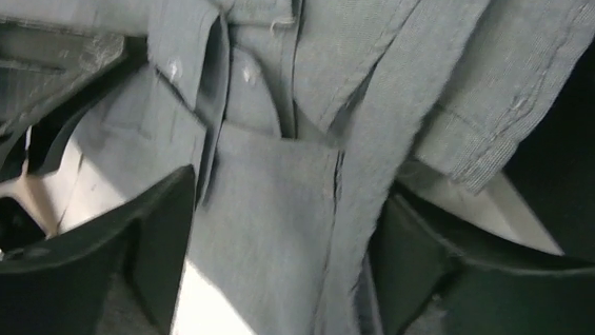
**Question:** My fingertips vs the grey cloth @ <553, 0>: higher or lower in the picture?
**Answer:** Lower

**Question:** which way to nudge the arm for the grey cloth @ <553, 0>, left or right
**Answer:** Right

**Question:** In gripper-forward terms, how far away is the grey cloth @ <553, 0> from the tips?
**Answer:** Approx. 0.5 cm

